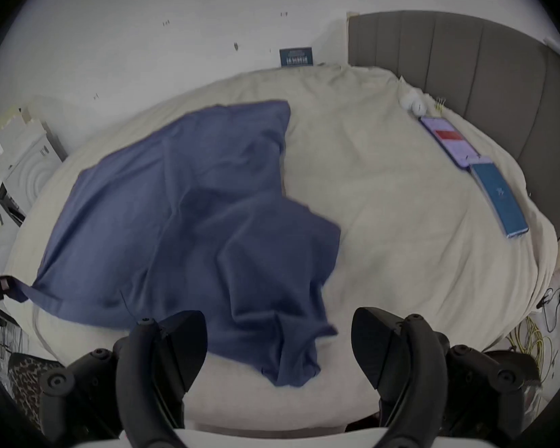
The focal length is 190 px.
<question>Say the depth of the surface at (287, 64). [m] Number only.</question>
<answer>0.820</answer>
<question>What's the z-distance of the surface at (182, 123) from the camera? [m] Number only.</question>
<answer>0.362</answer>
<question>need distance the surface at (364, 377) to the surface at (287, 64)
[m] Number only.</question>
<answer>1.223</answer>
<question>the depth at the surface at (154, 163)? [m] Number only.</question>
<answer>0.301</answer>
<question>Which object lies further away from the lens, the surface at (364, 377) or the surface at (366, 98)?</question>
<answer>surface at (366, 98)</answer>
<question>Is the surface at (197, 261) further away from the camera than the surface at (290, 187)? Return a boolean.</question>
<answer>False</answer>
